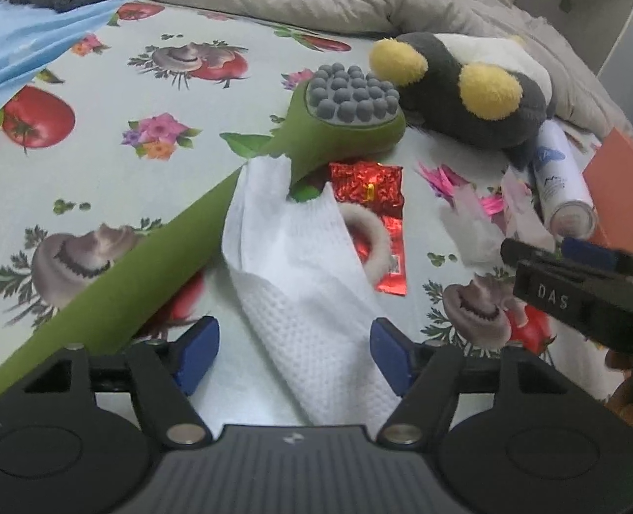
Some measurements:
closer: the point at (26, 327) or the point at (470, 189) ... the point at (26, 327)
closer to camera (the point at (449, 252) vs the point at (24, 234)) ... the point at (24, 234)
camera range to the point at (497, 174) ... 36 cm
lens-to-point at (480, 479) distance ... 5 cm
